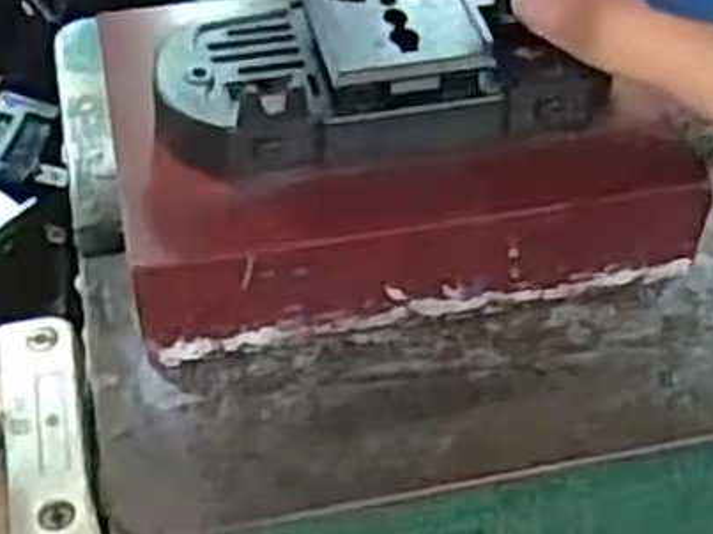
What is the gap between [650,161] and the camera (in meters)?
0.30

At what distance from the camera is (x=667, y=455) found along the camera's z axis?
0.976ft

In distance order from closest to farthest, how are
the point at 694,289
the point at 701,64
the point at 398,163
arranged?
the point at 701,64
the point at 398,163
the point at 694,289

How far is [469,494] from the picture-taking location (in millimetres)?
291

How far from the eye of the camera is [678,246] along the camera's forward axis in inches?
12.37

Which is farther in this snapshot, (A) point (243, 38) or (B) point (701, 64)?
(A) point (243, 38)

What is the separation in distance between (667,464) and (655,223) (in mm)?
59

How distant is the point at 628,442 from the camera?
0.961 ft

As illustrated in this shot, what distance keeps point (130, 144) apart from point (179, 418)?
0.07 meters

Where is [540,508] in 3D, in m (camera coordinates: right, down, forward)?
(0.044, 0.058, 0.299)

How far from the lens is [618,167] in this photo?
0.31 meters

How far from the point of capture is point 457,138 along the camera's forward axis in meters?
0.30

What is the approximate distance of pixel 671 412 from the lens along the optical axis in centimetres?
29.8

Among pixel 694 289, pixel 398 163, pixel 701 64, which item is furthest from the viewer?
pixel 694 289

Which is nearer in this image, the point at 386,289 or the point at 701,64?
the point at 701,64

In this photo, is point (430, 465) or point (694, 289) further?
point (694, 289)

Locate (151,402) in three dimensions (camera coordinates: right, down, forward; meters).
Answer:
(-0.049, 0.032, 0.294)

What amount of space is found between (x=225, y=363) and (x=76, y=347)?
3.9cm

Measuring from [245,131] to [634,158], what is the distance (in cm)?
9.8

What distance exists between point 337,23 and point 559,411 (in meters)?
0.11

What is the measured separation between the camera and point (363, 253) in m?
0.29

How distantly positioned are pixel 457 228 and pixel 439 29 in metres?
0.05

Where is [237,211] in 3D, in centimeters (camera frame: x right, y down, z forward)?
(-2.7, -1.3, 28.4)
